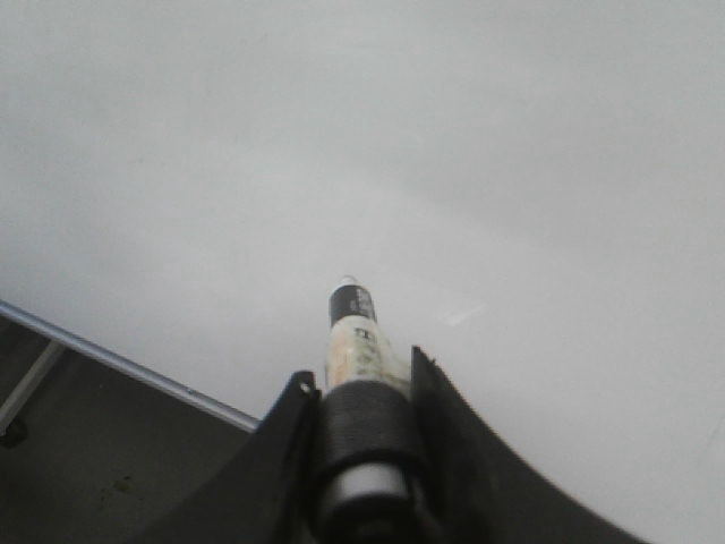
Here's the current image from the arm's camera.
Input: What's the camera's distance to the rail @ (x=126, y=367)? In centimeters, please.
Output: Looks like 50.9 centimeters.
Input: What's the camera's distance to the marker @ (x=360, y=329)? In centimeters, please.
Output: Looks like 13.4 centimeters.
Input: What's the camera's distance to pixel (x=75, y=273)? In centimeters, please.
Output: Looks like 48.3 centimeters.
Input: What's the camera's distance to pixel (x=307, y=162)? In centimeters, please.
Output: Looks like 35.2 centimeters.
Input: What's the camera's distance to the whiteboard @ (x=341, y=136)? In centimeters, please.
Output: Looks like 33.5 centimeters.
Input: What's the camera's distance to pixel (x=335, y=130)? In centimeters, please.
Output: Looks like 33.5 centimeters.
